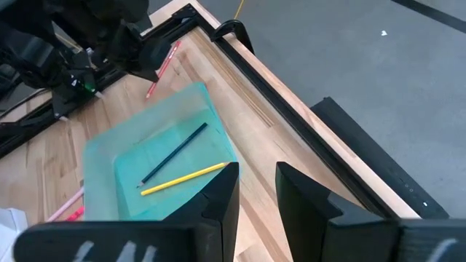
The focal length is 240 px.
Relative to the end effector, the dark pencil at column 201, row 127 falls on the left.
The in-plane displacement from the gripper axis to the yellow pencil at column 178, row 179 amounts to 11.6 centimetres left and 17.2 centimetres down.
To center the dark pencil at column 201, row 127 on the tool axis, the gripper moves 8.2 centimetres left and 9.9 centimetres down.
